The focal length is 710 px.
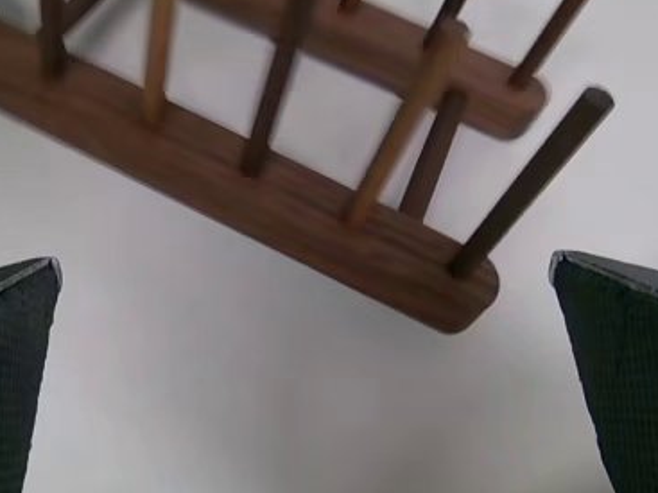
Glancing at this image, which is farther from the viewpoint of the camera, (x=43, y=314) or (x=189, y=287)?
(x=189, y=287)

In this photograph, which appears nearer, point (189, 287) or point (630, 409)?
point (630, 409)

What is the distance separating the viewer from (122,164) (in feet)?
0.83

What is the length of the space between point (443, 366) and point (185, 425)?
9.1cm

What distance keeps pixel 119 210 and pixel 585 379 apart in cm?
18.7

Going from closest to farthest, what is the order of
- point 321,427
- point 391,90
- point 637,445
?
point 637,445 < point 321,427 < point 391,90

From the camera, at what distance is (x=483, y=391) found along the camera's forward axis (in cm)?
25.0

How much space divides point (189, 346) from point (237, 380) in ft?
0.06

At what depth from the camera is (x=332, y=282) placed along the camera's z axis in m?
0.26

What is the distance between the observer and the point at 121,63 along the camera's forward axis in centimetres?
28.4

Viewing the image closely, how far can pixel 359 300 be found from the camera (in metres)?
0.26

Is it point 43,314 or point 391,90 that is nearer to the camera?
point 43,314

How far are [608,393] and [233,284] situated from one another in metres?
0.17

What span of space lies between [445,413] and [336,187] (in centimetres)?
8.5

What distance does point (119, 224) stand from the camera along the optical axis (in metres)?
0.25

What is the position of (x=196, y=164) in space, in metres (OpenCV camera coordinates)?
(-0.046, -0.029, 0.243)

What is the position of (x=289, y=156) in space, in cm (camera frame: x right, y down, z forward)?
(-1.6, -3.5, 28.0)

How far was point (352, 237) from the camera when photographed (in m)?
0.24

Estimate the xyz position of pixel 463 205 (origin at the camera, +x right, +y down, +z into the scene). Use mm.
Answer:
(53, -16, 290)

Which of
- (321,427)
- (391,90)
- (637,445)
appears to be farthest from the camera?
(391,90)

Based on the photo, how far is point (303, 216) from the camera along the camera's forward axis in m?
0.24

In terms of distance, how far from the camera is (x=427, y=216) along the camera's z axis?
11.10 inches

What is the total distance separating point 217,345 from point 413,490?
0.250 feet
